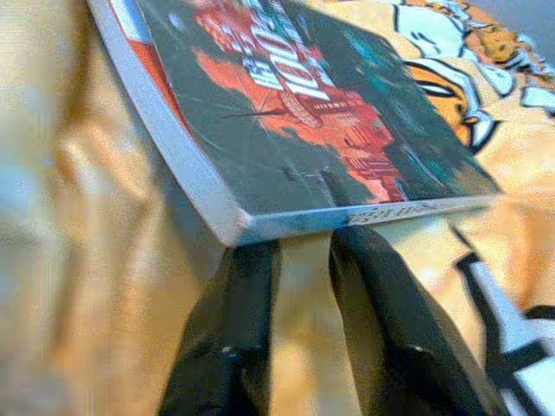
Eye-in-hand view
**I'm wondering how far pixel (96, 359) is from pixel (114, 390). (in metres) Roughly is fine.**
0.01

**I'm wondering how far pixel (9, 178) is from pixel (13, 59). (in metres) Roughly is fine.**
0.04

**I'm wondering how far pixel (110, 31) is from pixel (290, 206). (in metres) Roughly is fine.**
0.08

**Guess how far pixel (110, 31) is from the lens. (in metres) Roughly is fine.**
0.11

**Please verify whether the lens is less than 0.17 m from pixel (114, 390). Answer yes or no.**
Yes.

